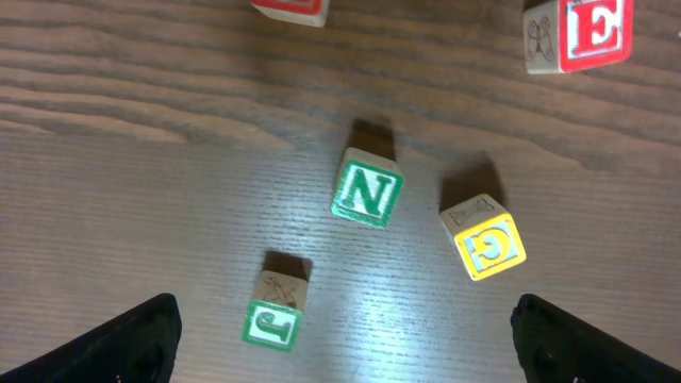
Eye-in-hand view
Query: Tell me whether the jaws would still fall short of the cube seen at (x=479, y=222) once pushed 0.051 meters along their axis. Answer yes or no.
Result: yes
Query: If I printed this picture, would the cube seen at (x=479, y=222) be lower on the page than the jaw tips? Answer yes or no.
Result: no
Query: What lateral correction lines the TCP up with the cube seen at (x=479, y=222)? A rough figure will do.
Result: right by 7 centimeters
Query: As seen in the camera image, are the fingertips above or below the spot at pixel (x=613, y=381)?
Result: above
